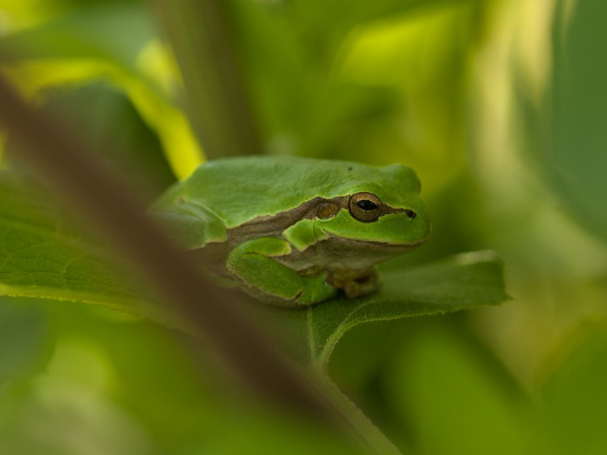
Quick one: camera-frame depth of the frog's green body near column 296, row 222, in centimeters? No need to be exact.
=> 15 cm, roughly.
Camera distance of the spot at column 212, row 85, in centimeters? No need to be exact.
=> That's 16 cm.
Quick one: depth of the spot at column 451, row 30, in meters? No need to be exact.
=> Looks like 0.18 m.
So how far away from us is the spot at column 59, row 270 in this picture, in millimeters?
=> Looks like 113 mm.
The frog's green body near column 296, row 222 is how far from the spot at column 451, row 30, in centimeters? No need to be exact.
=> roughly 5 cm
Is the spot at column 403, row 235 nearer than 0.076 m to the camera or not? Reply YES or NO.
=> NO.
